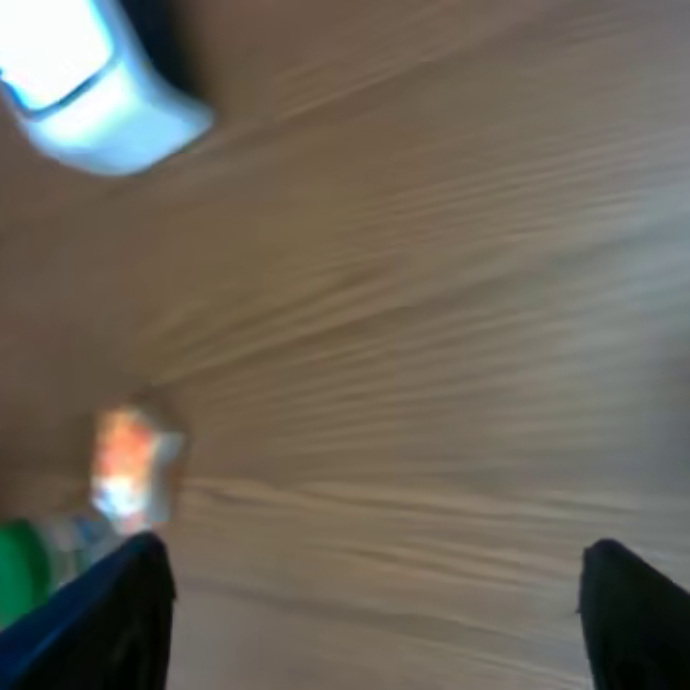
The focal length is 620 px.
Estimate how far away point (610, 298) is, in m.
0.27
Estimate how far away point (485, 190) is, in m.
0.30
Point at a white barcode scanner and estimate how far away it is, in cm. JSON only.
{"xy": [83, 56], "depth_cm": 33.8}
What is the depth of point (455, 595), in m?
0.32
